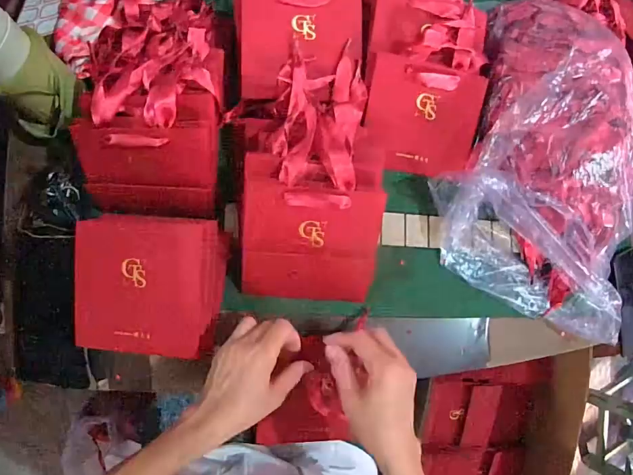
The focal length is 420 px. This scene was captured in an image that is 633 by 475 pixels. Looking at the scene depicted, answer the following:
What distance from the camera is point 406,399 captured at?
35.3cm

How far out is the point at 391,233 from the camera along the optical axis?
1.618 feet

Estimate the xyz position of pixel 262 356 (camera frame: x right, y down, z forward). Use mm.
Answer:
(-47, 108, 368)

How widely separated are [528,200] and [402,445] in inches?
10.88

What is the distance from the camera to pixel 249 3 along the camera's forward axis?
1.399ft

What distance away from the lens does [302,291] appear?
454mm

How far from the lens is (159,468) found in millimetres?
323

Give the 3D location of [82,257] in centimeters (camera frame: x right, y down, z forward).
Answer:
(-24.3, 2.0, 38.8)

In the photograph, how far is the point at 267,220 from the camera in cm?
41.6

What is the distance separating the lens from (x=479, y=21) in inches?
16.92

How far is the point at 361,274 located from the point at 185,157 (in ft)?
0.721

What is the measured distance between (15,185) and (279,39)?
0.407m

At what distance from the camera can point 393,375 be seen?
1.143 ft

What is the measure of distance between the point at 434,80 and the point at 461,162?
0.370ft

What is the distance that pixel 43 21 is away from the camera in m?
0.471

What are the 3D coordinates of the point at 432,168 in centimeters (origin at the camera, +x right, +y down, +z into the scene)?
(14.8, -8.6, 51.1)
